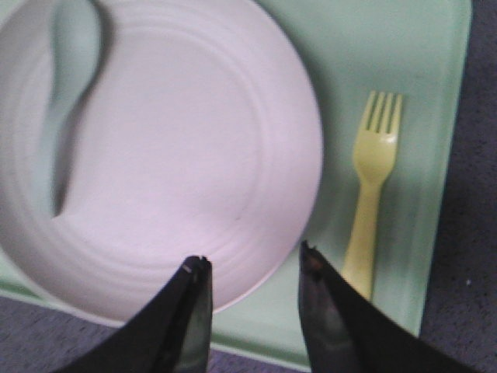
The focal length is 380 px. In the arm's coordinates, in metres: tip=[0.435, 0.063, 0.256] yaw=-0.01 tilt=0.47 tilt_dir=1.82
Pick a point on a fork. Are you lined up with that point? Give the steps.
Fork: at (375, 148)
Where the gripper would land: (279, 248)
Error right in the picture ≈ 0.062 m
Error up in the picture ≈ 0.062 m
Picture right, in the arm's axes = (cos(yaw), sin(yaw)) = (cos(-0.01), sin(-0.01)) = (1.000, -0.010)
Picture up, in the arm's axes = (-sin(yaw), cos(yaw)) = (0.010, 1.000)
Move = error right * picture right + error up * picture up = 0.062 * (1.000, -0.010) + 0.062 * (0.010, 1.000) = (0.063, 0.061) m
Goal = tip + move = (0.435, 0.063) + (0.063, 0.061) = (0.498, 0.124) m
Distance to move = sqrt(0.063^2 + 0.061^2) = 0.088 m
Lined up (within 0.02 m)? 0.088 >= 0.02, so no
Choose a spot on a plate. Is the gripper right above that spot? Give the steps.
Plate: at (196, 155)
Where the gripper would land: (279, 248)
Error right in the picture ≈ -0.056 m
Error up in the picture ≈ 0.061 m
Picture right, in the arm's axes = (cos(yaw), sin(yaw)) = (cos(-0.01), sin(-0.01)) = (1.000, -0.010)
Picture up, in the arm's axes = (-sin(yaw), cos(yaw)) = (0.010, 1.000)
Move = error right * picture right + error up * picture up = -0.056 * (1.000, -0.010) + 0.061 * (0.010, 1.000) = (-0.055, 0.062) m
Goal = tip + move = (0.435, 0.063) + (-0.055, 0.062) = (0.380, 0.125) m
Distance to move = sqrt((-0.055)^2 + 0.062^2) = 0.083 m
Lined up (within 0.02 m)? 0.083 >= 0.02, so no
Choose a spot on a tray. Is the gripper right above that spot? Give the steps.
Tray: at (359, 47)
Where the gripper would land: (279, 248)
Error right in the picture ≈ 0.056 m
Error up in the picture ≈ 0.129 m
Picture right, in the arm's axes = (cos(yaw), sin(yaw)) = (cos(-0.01), sin(-0.01)) = (1.000, -0.010)
Picture up, in the arm's axes = (-sin(yaw), cos(yaw)) = (0.010, 1.000)
Move = error right * picture right + error up * picture up = 0.056 * (1.000, -0.010) + 0.129 * (0.010, 1.000) = (0.057, 0.128) m
Goal = tip + move = (0.435, 0.063) + (0.057, 0.128) = (0.492, 0.191) m
Distance to move = sqrt(0.057^2 + 0.128^2) = 0.140 m
Lined up (within 0.02 m)? 0.140 >= 0.02, so no
